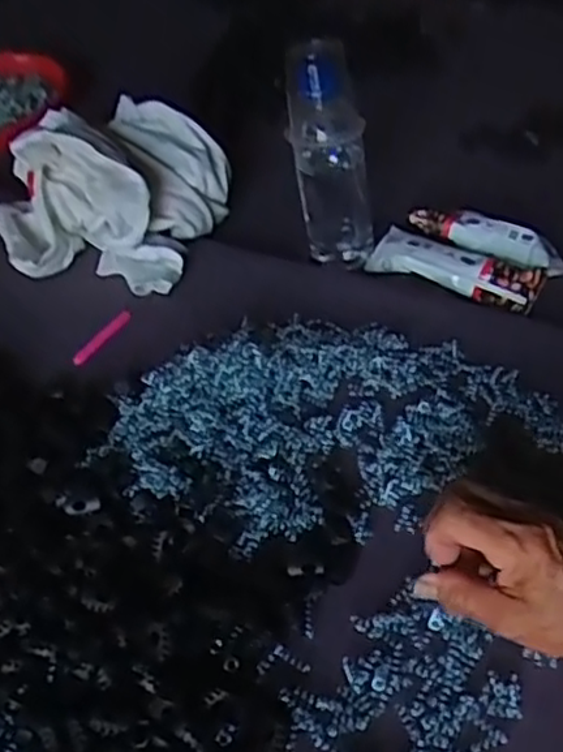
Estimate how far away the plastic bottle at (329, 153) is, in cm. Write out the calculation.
Edge pixels: (320, 39), (339, 264)
Real span ≈ 18.7 cm
Span in pixels = √((339 − 320)² + (264 − 39)²) = 226 px
Focal length ≈ 820 px
Depth = focal length × real span / span in pixels = 820 × 18.7 / 226 = 67.8 cm
